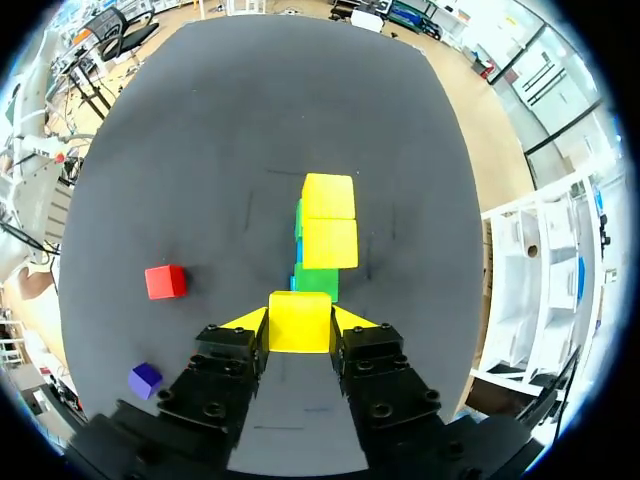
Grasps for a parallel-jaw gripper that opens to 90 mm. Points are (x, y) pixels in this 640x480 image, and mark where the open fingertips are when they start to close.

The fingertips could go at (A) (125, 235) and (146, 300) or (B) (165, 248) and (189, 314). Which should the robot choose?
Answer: B

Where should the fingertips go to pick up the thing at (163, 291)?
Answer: [[170, 258], [176, 305]]

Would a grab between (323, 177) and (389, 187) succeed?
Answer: No

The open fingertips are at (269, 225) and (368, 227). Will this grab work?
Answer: Yes

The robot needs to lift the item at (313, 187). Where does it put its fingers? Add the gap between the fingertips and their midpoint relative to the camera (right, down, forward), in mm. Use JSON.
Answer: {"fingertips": [[281, 276], [359, 191]], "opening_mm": 90, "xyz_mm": [12, -2, 155]}

